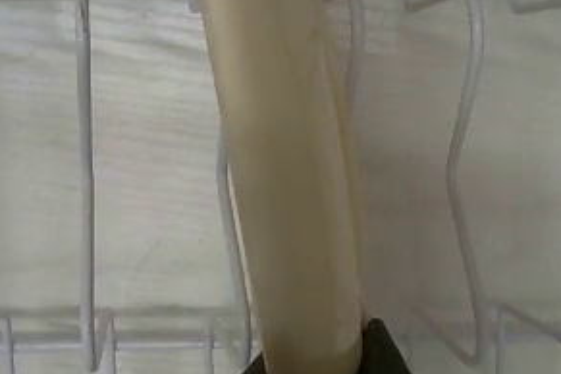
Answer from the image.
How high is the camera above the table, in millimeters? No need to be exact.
roughly 245 millimeters
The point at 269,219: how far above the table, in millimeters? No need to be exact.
roughly 145 millimeters
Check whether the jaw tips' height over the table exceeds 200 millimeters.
no
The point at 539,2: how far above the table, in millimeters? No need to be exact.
roughly 0 millimeters
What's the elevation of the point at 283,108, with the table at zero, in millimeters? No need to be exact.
roughly 144 millimeters
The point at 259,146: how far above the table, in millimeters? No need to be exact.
roughly 146 millimeters
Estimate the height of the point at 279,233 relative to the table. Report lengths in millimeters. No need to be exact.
roughly 144 millimeters
